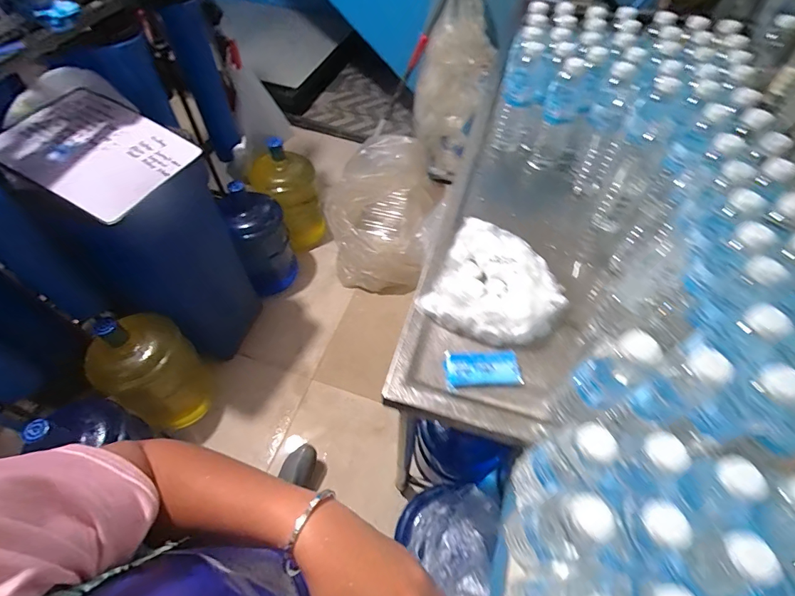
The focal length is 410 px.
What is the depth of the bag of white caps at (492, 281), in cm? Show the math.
Opposite edges: (445, 257), (555, 322)
Actual size ≈ 20.8 cm
Apparent size = √((555 - 445)² + (322 - 257)²) = 128 px
Distance from the camera = focal length × actual size / apparent size = 410 × 20.8 / 128 = 66.6 cm
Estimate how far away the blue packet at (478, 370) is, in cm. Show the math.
Opposite edges: (444, 371), (519, 367)
Actual size ≈ 11.1 cm
Apparent size = √((519 - 444)² + (371 - 367)²) = 75 px
Distance from the camera = focal length × actual size / apparent size = 410 × 11.1 / 75 = 60.7 cm
